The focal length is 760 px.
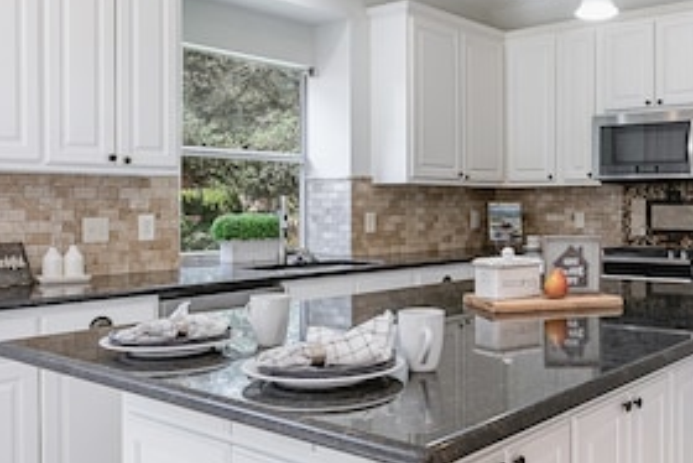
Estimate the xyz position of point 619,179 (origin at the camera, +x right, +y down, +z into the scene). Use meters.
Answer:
(1.74, -0.33, 4.63)

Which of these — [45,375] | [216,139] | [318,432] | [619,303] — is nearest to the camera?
[318,432]

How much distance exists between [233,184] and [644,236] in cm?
266

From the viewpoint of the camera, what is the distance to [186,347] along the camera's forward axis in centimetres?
170

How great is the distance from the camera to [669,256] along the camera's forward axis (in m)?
4.14

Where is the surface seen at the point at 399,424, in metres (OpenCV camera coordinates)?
(0.09, 0.29, 1.17)

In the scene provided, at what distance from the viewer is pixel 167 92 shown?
11.8 ft

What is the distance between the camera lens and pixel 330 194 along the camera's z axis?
4.91 meters

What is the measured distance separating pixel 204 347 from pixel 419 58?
3.40m

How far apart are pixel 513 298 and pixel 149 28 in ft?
6.94

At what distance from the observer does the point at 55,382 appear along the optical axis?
2958mm

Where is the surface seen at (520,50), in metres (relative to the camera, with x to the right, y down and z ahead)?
(1.24, -1.27, 5.23)

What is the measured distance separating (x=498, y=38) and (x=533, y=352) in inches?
160

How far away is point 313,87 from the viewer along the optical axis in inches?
196

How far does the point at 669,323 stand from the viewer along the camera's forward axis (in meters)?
1.94

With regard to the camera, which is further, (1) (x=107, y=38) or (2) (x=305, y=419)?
(1) (x=107, y=38)

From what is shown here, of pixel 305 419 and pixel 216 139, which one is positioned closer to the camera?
pixel 305 419

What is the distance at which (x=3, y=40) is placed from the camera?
10.1 feet

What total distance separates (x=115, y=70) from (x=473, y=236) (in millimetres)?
3090

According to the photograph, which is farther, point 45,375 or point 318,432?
point 45,375

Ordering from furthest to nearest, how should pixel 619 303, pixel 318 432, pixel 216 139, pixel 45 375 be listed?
pixel 216 139 → pixel 45 375 → pixel 619 303 → pixel 318 432

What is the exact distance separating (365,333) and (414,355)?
0.11 metres

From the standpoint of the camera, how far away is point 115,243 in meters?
3.74
